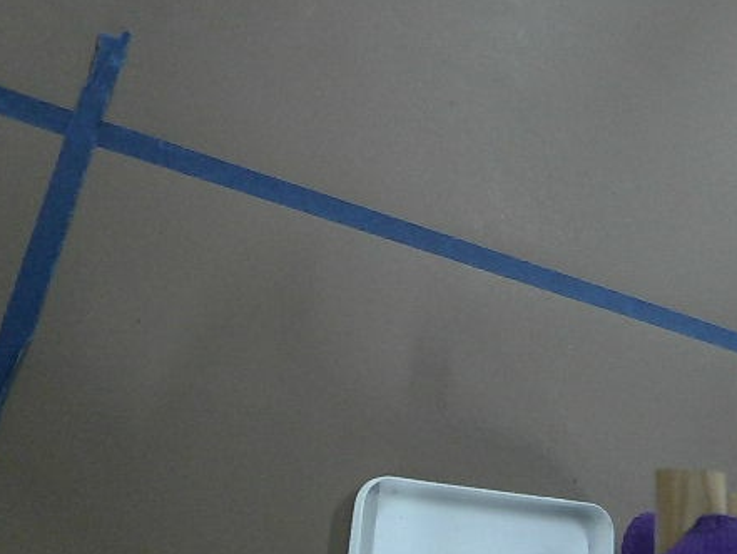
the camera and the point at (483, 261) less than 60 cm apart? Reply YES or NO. YES
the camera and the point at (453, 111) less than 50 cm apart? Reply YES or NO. YES
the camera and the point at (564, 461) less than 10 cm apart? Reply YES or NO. NO
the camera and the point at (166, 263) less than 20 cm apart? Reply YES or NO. NO
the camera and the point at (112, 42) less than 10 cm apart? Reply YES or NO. NO
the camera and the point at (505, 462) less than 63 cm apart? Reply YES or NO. YES
